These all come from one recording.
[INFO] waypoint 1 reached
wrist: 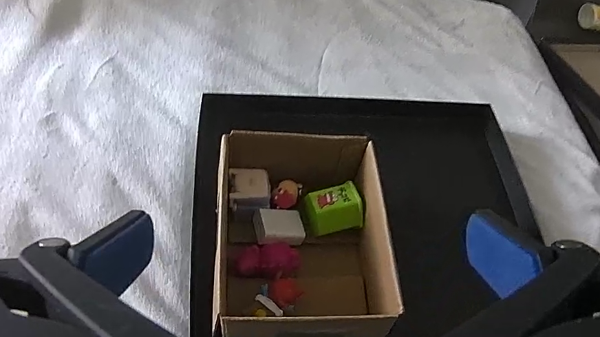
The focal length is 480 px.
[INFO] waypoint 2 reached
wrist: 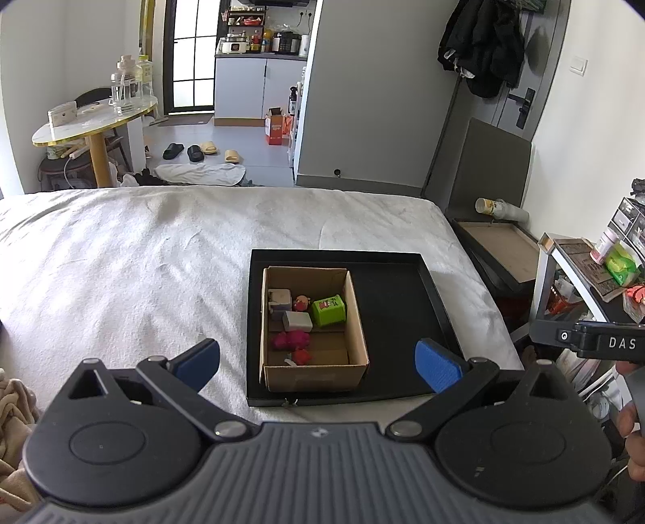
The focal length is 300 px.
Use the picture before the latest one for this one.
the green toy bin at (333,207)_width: 6.3 cm
